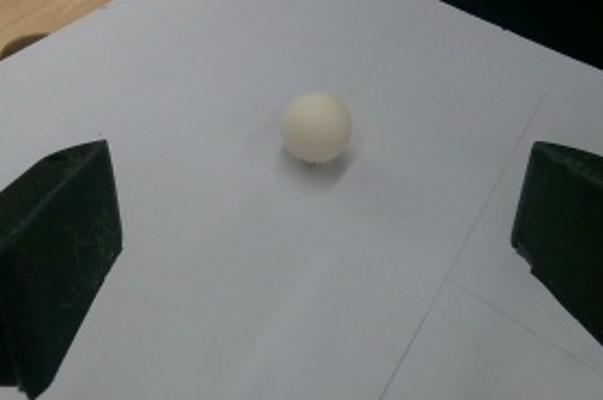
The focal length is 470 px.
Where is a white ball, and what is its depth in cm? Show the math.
Position in the image: (316, 120)
Edges: (281, 127), (351, 127)
Size in the image = 351 - 281 = 70 px
True size ≈ 3.8 cm
Depth = focal length × true size / size in the image = 470 × 3.8 / 70 = 25.5 cm
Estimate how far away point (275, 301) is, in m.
0.224
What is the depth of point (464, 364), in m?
0.217
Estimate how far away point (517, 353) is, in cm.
22.3
